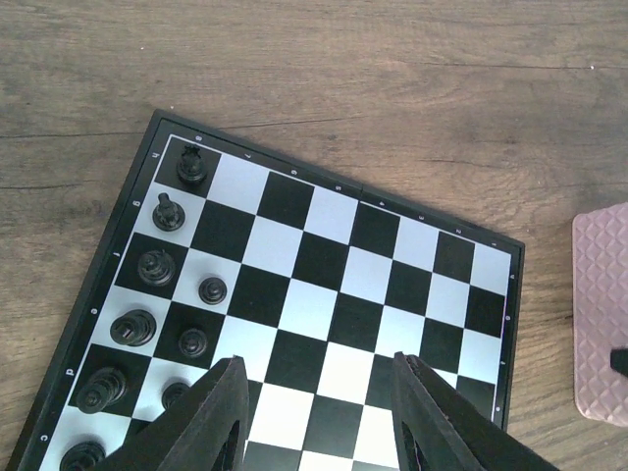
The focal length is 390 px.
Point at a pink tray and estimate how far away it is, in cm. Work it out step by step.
Location: (601, 231)
Edge pixels: (600, 210), (600, 419)
Apparent size = 419 - 210 = 209 px
Physical size ≈ 16.3 cm
Depth = focal length * physical size / apparent size = 390 * 16.3 / 209 = 30.4 cm
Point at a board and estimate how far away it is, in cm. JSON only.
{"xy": [343, 274], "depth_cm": 25.0}
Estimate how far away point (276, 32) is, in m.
0.291
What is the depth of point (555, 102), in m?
0.364
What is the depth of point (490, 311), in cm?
27.6
